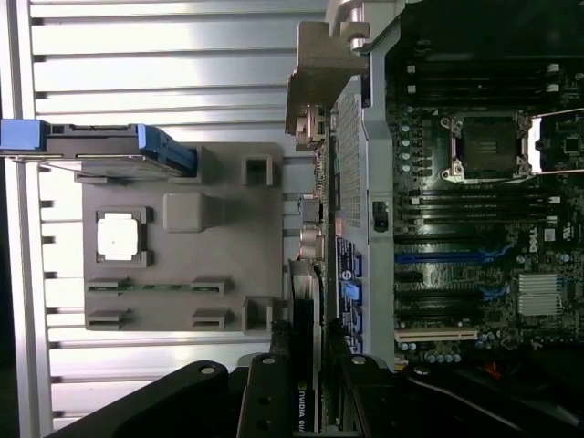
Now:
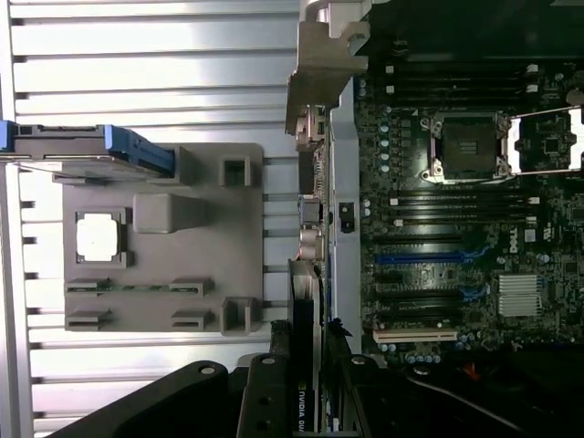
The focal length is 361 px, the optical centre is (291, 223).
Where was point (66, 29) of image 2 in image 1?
[86, 29]
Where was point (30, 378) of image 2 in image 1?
[49, 377]
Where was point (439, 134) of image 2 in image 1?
[459, 134]
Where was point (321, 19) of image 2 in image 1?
[352, 19]
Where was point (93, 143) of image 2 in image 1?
[126, 142]
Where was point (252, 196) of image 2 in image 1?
[273, 195]
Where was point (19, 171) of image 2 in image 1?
[39, 169]
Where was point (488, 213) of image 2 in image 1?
[508, 213]
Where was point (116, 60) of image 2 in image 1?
[136, 60]
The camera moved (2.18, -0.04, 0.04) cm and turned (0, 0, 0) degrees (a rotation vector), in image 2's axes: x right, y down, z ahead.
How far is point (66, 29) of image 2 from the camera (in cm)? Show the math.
Same point in image 1: (86, 29)
Lens distortion: small
Corrected for the turn = (86, 29) rotated by (0, 0, 0) degrees = (86, 29)
Shift in x = 86 − 66 = 20 px
Pixels from centre = 86 − 291 = -205 px
Depth = (focal length × move right − pixels from centre × move ahead) ÷ shift = (361 × 2.18 − (-205) × 0.04) ÷ 20 = (786.98 − (-8.2)) ÷ 20 = 795.18 ÷ 20 = 39.8 cm
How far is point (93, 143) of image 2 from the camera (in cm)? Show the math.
Same point in image 1: (126, 142)
Lens distortion: small
Corrected for the turn = (126, 142) rotated by (0, 0, 0) degrees = (126, 142)
Shift in x = 126 − 93 = 33 px
Pixels from centre = 126 − 291 = -165 px
Depth = (focal length × move right − pixels from centre × move ahead) ÷ shift = (361 × 2.18 − (-165) × 0.04) ÷ 33 = (786.98 − (-6.6)) ÷ 33 = 793.58 ÷ 33 = 24.0 cm
